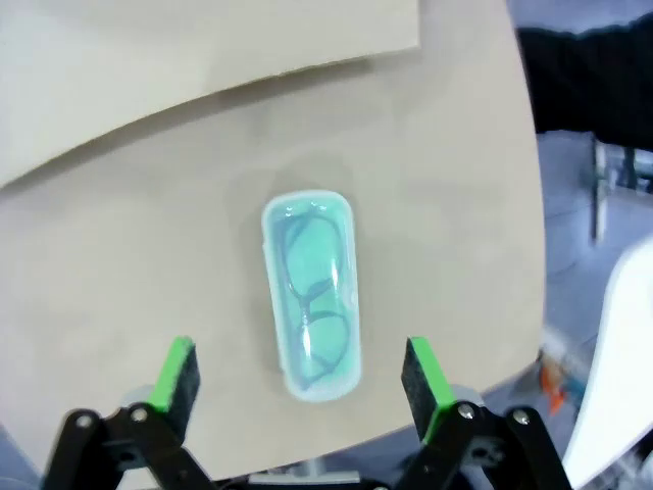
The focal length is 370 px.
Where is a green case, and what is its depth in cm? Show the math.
Pixel: (311, 307)
Edge pixels: (272, 298), (357, 293)
Span in the image = √((357 - 272)² + (298 - 293)²) = 85 px
Physical span ≈ 6.2 cm
Depth = focal length · physical span / span in the image = 370 · 6.2 / 85 = 27.0 cm
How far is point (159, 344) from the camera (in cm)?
26.5
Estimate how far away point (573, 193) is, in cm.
132.4
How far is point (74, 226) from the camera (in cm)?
22.3
